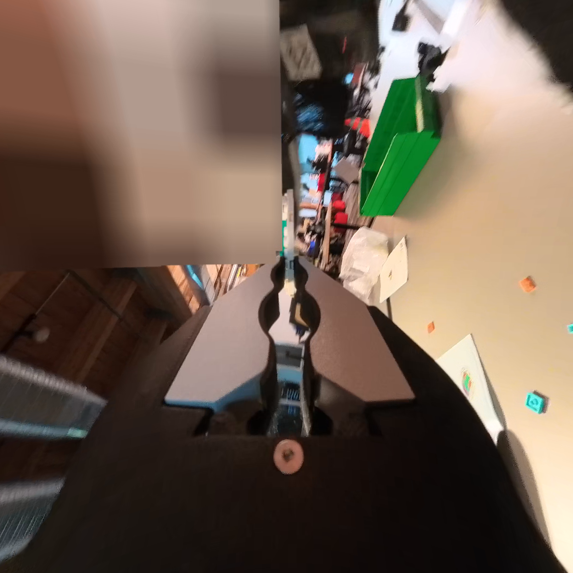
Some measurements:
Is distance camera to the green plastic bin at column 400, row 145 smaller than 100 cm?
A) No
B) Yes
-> B) Yes
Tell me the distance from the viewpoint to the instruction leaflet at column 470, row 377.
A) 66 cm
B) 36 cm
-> B) 36 cm
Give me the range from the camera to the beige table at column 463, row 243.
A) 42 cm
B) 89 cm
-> A) 42 cm
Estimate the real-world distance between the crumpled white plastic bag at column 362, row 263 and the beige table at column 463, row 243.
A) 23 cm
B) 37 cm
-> B) 37 cm
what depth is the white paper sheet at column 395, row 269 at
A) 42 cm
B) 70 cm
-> B) 70 cm
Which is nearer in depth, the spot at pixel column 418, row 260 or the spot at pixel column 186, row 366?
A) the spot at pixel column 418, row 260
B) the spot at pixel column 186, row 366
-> B) the spot at pixel column 186, row 366
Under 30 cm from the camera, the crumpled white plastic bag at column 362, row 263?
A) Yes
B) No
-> B) No
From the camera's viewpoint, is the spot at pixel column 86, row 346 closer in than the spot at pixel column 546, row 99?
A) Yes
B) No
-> B) No
